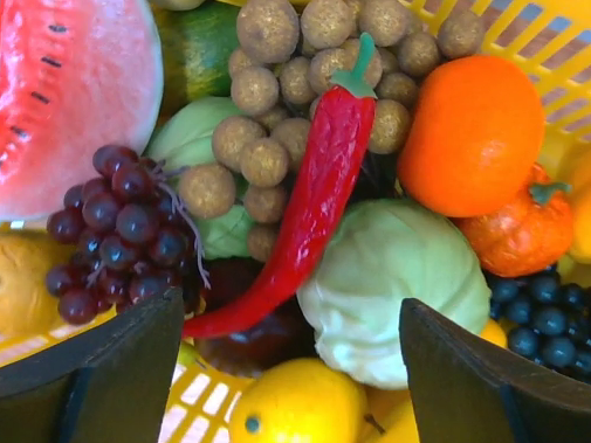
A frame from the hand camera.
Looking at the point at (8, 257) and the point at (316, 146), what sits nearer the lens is the point at (316, 146).
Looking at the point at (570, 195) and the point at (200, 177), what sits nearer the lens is the point at (200, 177).
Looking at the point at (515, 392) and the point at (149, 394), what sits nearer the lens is the point at (515, 392).
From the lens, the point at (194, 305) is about 25 centimeters away.
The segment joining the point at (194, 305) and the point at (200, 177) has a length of 8 centimeters.
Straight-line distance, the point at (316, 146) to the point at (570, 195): 19 centimeters.
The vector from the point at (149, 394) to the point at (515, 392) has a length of 9 centimeters.
